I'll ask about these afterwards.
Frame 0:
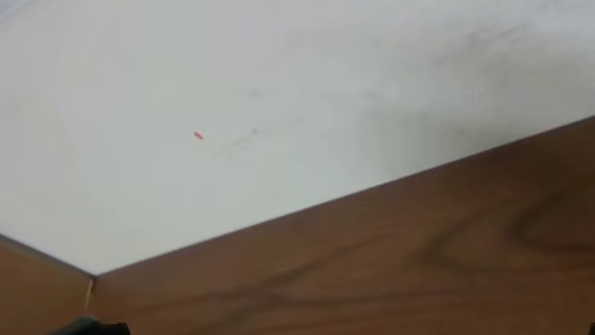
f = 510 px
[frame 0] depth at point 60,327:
28.9 in
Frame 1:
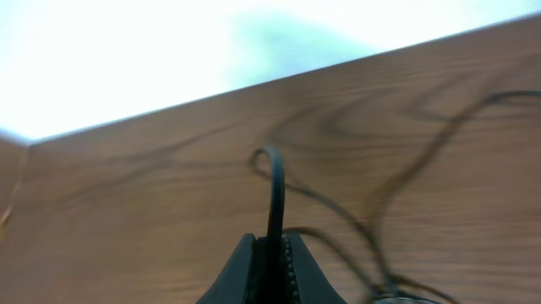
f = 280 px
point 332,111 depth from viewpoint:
15.8 in
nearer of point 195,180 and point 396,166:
point 396,166
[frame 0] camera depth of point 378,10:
15.4 in
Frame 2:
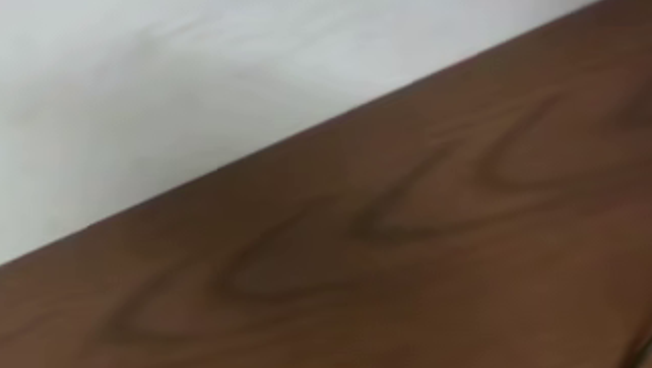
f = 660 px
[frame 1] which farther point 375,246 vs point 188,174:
point 188,174
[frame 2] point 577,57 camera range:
21.2 in
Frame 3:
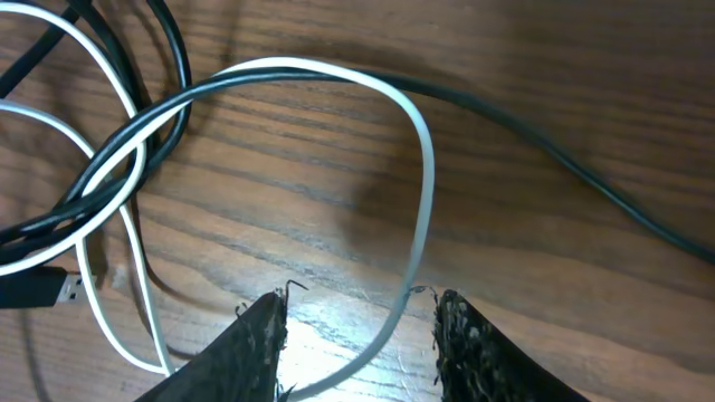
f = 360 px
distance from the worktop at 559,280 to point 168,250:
6.1 in
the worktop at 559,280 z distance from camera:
5.2 in
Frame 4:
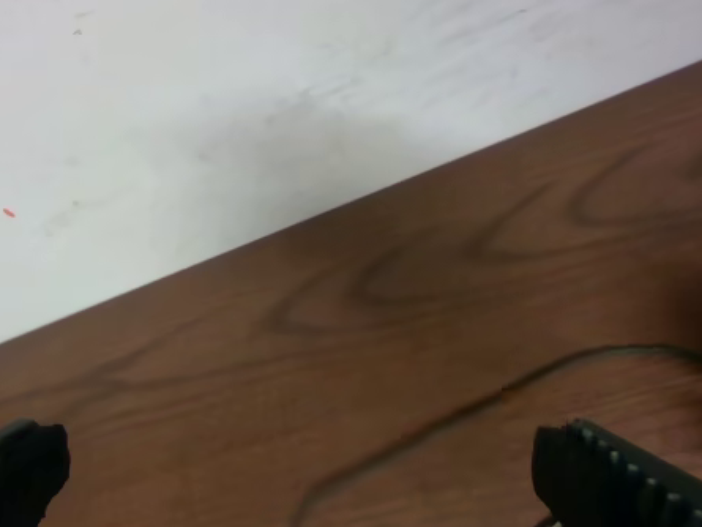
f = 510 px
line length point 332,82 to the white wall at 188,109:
4.6 in
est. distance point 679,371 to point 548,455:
14.1 in
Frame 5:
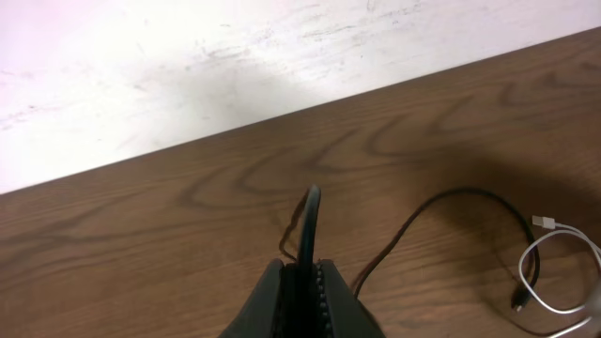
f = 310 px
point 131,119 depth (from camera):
16.7 in
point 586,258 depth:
14.9 in
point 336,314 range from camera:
2.5 in
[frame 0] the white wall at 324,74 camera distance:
17.6 in
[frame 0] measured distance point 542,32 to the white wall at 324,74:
7.3 in
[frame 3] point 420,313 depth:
5.5 in
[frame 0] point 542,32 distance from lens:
15.5 in
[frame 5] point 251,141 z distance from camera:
19.3 in
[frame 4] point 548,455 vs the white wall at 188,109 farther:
the white wall at 188,109
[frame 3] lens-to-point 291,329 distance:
5.7 in
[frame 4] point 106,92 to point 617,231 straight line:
16.7 in
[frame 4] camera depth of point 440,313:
18.0 in
